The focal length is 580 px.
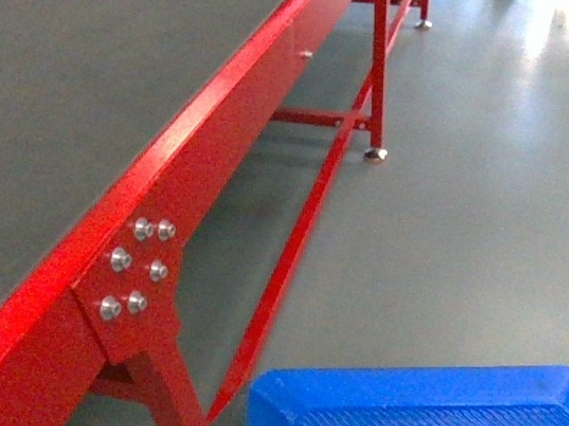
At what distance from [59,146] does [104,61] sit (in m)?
0.217

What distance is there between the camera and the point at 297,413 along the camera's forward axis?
0.065 metres

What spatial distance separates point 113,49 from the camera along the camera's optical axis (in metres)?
0.811

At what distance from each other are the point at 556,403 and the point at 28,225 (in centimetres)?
49.8

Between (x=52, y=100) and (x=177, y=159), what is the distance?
0.209 meters

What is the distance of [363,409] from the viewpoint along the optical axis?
0.064m

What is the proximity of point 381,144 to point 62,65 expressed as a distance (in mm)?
1497

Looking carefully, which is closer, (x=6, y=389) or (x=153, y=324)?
(x=6, y=389)

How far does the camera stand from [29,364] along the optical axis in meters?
0.410

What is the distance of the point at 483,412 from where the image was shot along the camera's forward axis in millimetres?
63

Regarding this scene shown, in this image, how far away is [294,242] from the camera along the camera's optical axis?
154.9 centimetres

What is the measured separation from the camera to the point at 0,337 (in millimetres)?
401

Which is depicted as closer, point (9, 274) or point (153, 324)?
point (9, 274)

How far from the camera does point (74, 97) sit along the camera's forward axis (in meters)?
0.702

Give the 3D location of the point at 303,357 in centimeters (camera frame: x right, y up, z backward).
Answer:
(4.6, -35.9, -141.6)

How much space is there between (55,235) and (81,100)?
0.257m

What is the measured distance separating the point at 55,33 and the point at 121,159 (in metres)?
0.391

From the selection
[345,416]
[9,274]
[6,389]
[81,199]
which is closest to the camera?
[345,416]

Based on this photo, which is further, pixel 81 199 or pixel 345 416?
pixel 81 199

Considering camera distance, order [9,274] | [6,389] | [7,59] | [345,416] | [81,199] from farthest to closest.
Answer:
1. [7,59]
2. [81,199]
3. [9,274]
4. [6,389]
5. [345,416]

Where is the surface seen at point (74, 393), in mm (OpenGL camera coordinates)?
(-161, -141, -461)

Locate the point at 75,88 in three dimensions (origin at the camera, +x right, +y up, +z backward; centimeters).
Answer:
(-23.8, 14.2, -72.1)

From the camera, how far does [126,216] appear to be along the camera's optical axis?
50.6 cm
